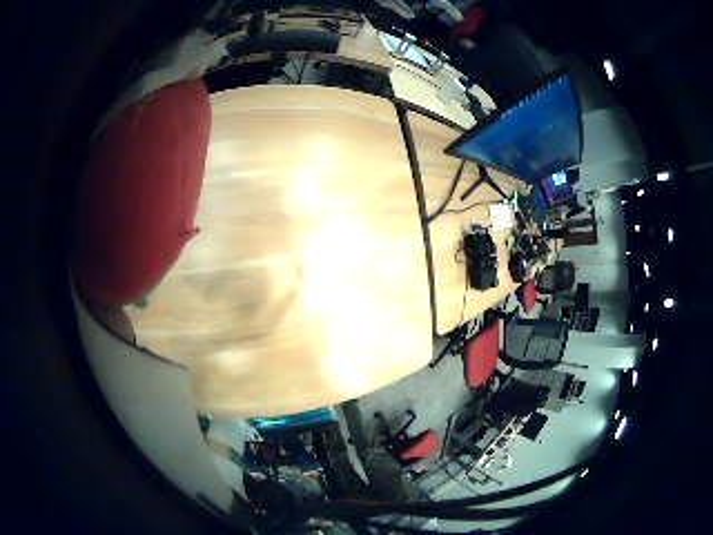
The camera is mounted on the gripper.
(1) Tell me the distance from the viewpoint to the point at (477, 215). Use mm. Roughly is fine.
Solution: Along the camera's viewing axis, the point at (477, 215) is 572 millimetres out.
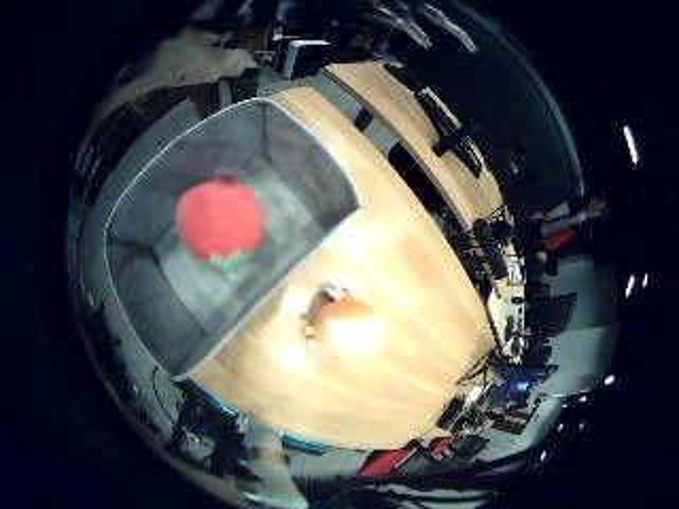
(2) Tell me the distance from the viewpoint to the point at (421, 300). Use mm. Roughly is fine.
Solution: Along the camera's viewing axis, the point at (421, 300) is 415 millimetres out.
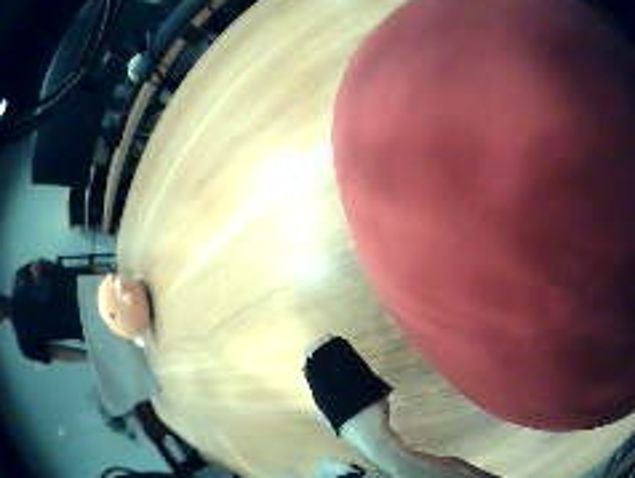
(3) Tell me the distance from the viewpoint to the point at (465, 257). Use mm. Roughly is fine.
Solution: Along the camera's viewing axis, the point at (465, 257) is 22 millimetres out.
